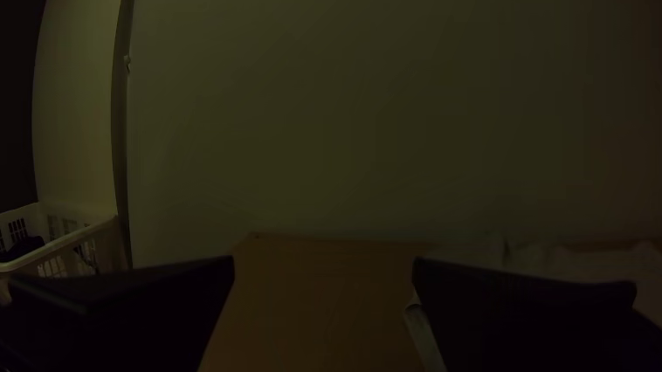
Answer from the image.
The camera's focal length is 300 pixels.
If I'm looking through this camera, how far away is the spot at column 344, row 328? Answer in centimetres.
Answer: around 30.5 centimetres
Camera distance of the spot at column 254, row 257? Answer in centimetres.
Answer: around 48.5 centimetres
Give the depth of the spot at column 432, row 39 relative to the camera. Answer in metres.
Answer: around 0.505 metres
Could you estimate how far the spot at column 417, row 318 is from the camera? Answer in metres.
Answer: around 0.318 metres
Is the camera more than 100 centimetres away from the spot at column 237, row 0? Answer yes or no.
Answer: no
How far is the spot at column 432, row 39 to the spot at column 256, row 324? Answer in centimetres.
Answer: around 55.2 centimetres
